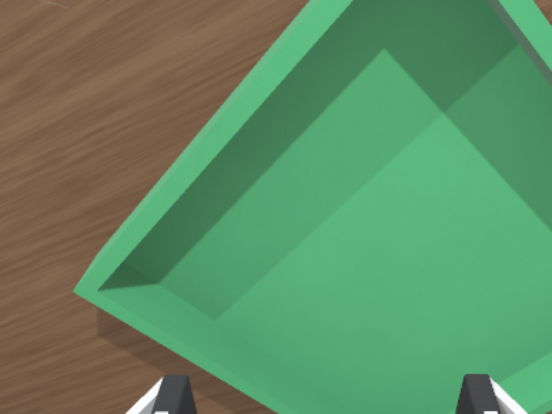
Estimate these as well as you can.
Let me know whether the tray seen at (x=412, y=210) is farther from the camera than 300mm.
No
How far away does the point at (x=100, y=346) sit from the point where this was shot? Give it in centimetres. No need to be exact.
21cm
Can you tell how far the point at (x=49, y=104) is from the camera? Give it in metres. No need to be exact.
0.16m
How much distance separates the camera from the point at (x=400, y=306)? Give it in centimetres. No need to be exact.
18cm
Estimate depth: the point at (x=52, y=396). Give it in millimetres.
224mm
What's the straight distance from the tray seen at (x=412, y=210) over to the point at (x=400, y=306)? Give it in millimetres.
40mm
